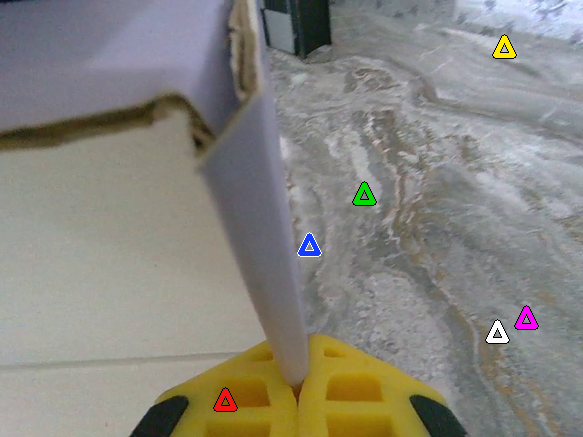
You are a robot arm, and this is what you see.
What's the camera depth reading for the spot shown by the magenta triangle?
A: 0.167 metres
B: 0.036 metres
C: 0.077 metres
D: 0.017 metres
A

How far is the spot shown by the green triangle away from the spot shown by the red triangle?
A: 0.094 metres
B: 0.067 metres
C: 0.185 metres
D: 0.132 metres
C

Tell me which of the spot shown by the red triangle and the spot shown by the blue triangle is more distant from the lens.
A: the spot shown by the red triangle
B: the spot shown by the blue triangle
B

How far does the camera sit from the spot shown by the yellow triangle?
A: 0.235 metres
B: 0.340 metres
B

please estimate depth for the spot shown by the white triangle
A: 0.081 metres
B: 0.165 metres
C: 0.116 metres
B

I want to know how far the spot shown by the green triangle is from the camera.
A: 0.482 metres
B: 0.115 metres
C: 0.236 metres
C

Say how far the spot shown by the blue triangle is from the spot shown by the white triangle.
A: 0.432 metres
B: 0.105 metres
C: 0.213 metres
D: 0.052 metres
B

